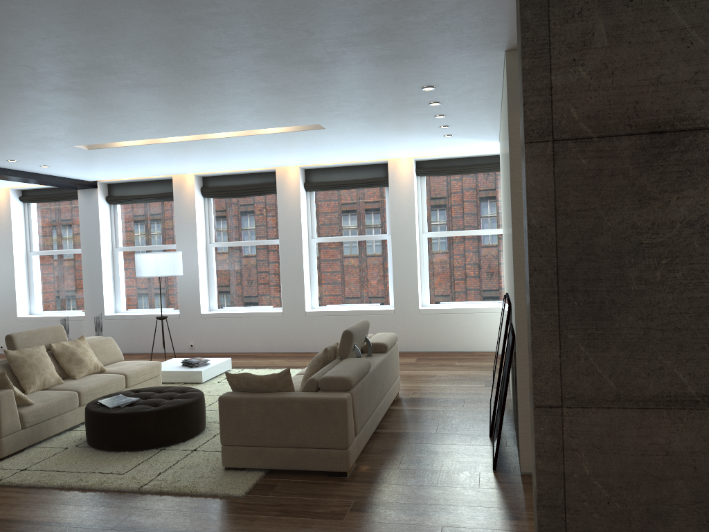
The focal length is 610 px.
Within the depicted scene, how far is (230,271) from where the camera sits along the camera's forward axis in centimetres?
1055

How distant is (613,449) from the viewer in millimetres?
2301

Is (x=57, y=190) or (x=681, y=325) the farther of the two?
(x=57, y=190)

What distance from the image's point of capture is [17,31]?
355 centimetres

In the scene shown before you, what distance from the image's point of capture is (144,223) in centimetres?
1092

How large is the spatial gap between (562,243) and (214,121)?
466 cm

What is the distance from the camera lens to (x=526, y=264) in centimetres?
248

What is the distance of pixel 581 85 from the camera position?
2276mm

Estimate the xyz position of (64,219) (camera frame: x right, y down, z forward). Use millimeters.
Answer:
(-5315, -857, 11263)

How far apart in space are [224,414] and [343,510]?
1244 millimetres

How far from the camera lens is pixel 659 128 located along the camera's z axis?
222 cm

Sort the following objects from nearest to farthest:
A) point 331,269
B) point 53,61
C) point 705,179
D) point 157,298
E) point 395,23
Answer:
point 705,179 → point 395,23 → point 53,61 → point 331,269 → point 157,298

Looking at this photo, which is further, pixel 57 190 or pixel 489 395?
pixel 57 190

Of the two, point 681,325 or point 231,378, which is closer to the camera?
point 681,325

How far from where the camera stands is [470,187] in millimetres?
9643

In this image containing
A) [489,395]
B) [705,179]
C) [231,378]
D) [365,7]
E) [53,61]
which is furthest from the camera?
[489,395]

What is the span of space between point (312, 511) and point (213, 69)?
3125 mm

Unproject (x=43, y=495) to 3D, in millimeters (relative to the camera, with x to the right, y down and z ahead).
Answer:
(-2211, 1631, 4363)

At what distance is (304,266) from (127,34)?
255 inches

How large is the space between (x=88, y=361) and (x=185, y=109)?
305cm

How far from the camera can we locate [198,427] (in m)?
5.56

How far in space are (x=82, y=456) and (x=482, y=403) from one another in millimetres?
3803

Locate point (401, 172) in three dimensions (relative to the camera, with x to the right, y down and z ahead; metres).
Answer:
(0.72, -1.44, 9.51)
